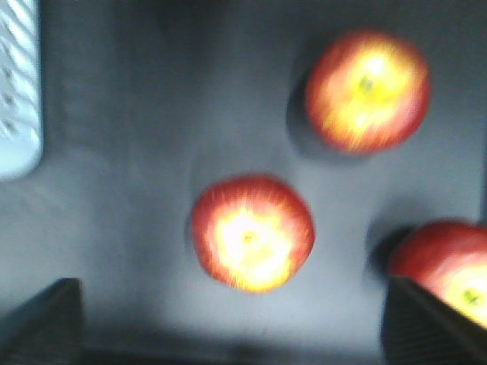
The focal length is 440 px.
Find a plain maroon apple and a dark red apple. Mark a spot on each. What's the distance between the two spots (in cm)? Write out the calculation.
Plain maroon apple: pixel (253, 229), depth ≈ 25.1 cm
Dark red apple: pixel (368, 89), depth ≈ 25.6 cm
Offset across the image ≈ 10.5 cm
Depth offset = 25.6 - 25.1 = 0.5 cm
Straight-line distance = sqrt(offset across the image^2 + depth offset^2) = sqrt(10.5^2 + 0.5^2) = 10.5 cm
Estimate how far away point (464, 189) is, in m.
0.329
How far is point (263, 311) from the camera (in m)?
0.329
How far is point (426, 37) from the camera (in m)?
0.330
